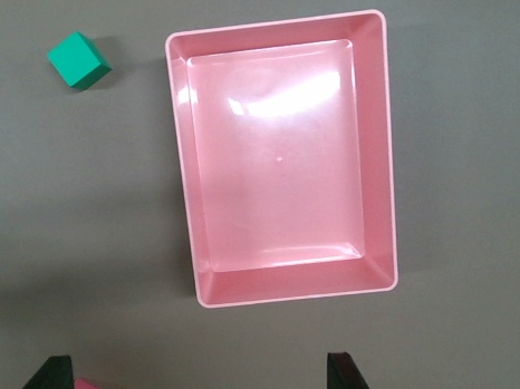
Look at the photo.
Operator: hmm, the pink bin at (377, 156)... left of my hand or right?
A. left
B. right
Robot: B.
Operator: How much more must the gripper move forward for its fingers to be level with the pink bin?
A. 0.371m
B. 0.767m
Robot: A.
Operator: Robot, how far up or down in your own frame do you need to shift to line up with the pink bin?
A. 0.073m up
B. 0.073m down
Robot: A.
